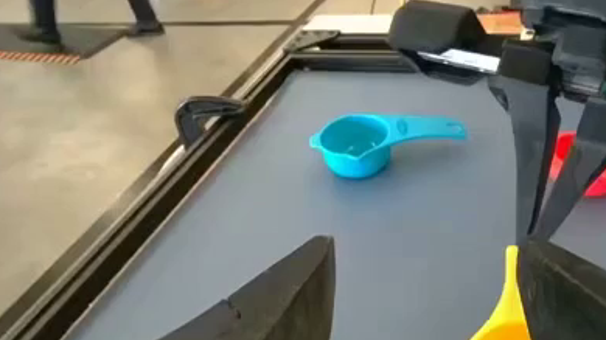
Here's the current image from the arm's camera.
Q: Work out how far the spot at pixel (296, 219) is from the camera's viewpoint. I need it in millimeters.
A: 425 millimeters.
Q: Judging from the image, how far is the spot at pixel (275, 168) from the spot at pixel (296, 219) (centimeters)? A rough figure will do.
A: 8 centimeters.
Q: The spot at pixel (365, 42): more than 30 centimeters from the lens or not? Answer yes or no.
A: Yes.
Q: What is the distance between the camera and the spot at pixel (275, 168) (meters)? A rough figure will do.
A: 0.49 meters.
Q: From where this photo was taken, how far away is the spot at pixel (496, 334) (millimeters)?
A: 223 millimeters.
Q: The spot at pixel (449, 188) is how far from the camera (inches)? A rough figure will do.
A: 16 inches.
